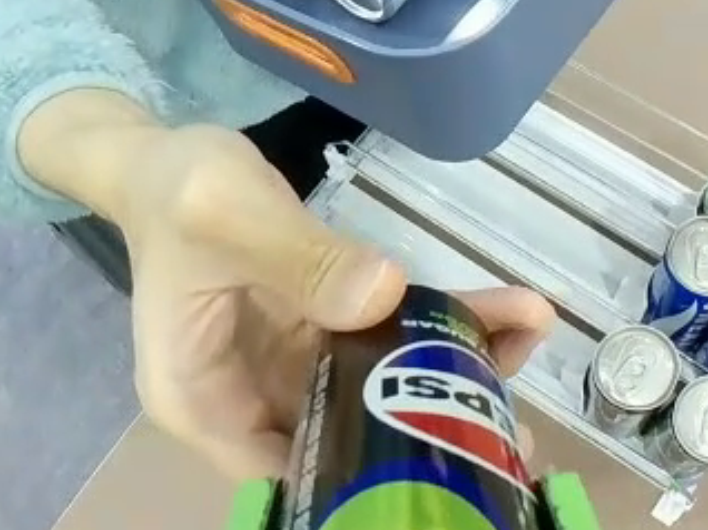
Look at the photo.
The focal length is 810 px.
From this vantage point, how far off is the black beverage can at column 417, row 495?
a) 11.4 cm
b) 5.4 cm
a)

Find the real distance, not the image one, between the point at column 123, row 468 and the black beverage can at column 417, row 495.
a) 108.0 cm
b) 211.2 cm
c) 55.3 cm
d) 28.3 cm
c)

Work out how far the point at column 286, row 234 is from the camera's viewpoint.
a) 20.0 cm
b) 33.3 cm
a)

